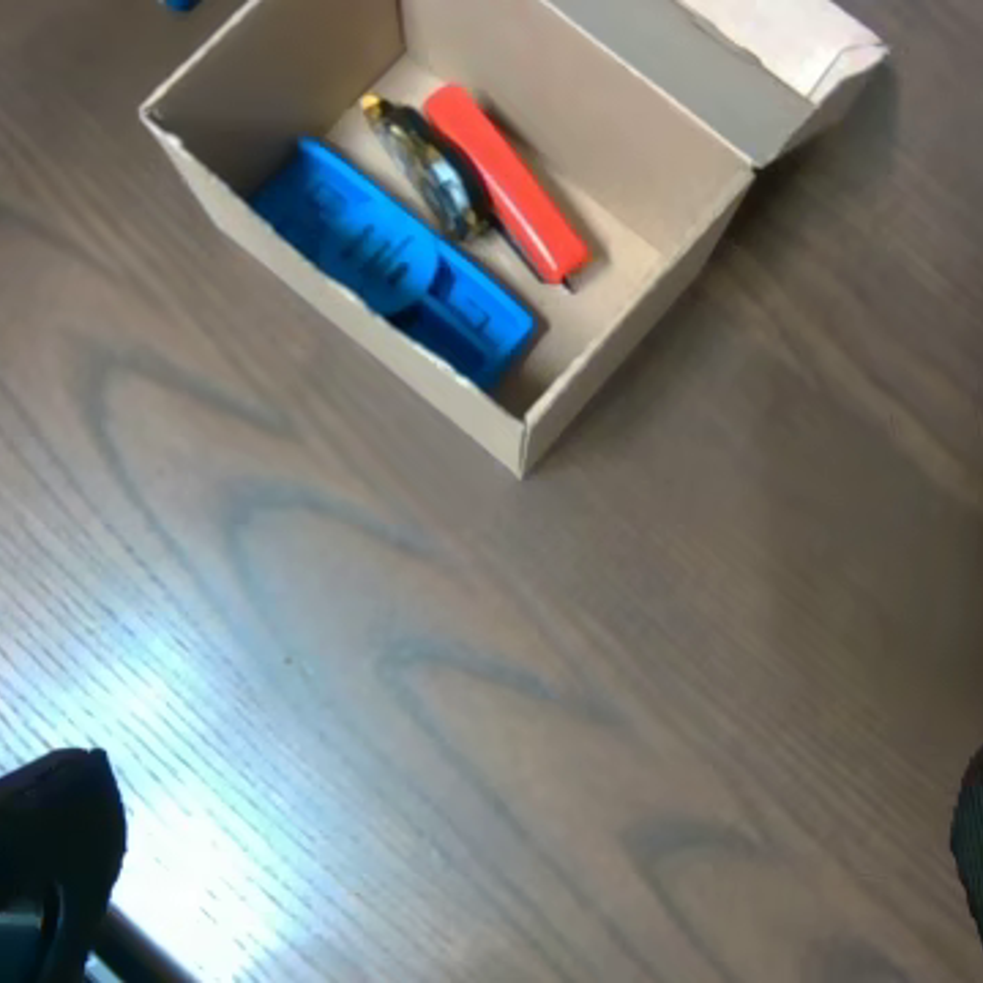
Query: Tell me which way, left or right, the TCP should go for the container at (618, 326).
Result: right
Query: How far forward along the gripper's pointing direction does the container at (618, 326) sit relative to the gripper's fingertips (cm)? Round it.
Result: ~25 cm
